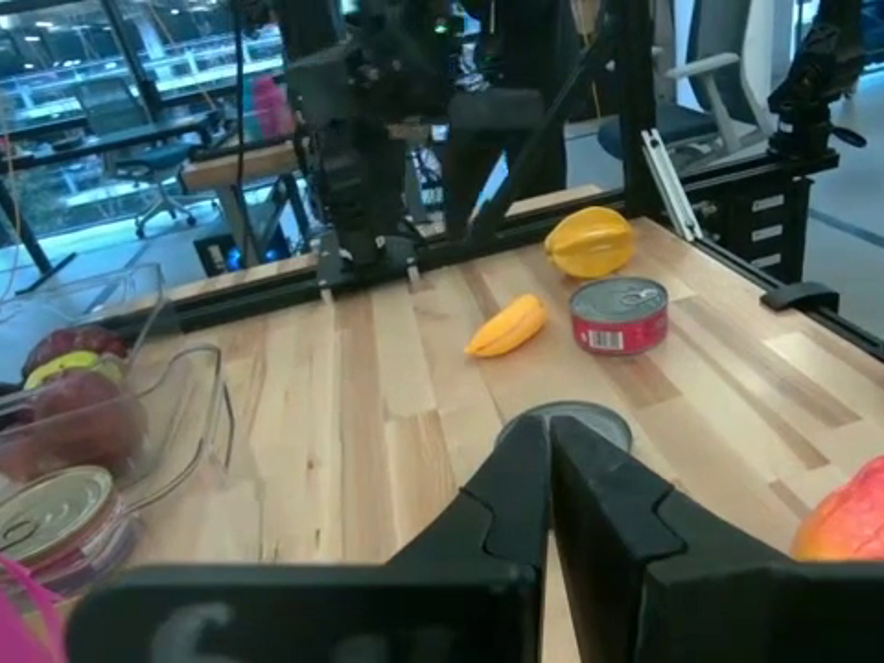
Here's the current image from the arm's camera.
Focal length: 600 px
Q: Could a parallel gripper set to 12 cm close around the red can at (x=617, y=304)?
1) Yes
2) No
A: 1
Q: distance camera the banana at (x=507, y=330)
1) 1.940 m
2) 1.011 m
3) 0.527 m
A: 3
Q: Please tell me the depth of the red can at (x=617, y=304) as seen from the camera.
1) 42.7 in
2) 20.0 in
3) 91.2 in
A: 2
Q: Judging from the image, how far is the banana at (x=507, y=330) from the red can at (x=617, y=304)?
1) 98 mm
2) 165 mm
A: 1
